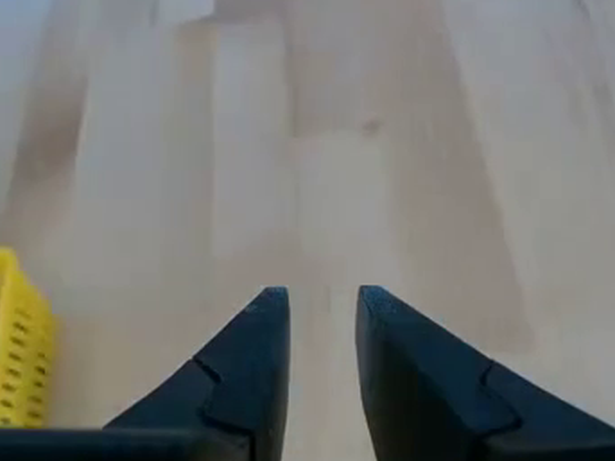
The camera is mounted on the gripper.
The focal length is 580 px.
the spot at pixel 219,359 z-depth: 7.6 centimeters.
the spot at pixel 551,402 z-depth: 6.6 centimeters.
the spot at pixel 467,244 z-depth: 27.4 centimeters.
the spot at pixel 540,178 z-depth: 28.1 centimeters.
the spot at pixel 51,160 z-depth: 35.6 centimeters.
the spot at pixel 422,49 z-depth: 33.1 centimeters.
